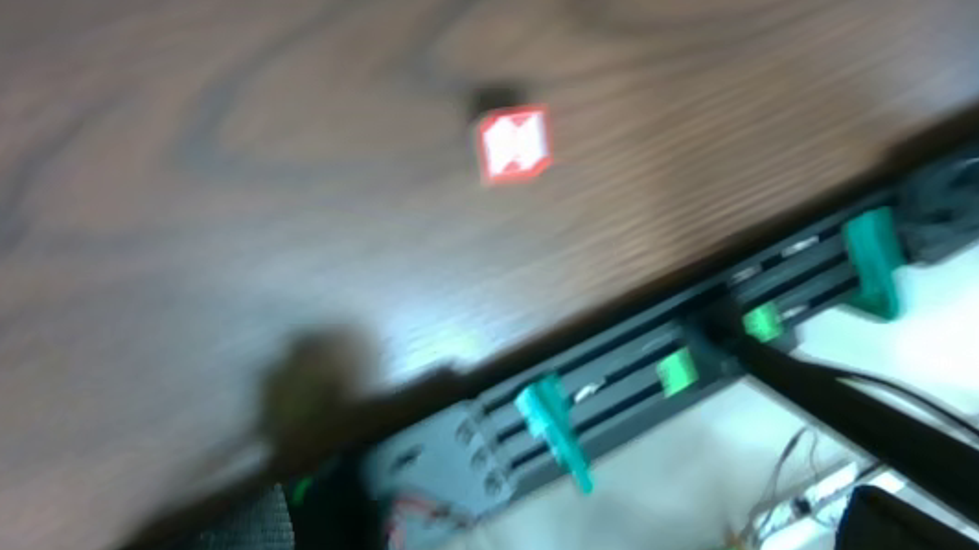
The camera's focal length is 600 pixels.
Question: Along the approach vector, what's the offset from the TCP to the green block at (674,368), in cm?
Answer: 23.8 centimetres

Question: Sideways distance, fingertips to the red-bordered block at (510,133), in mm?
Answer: 23 millimetres left

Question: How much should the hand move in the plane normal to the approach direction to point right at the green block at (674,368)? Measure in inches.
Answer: 2.8 inches right, then 4.9 inches down

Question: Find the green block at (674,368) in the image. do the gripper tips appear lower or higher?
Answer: lower

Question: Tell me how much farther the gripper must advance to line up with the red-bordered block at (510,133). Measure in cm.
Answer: 22.8 centimetres

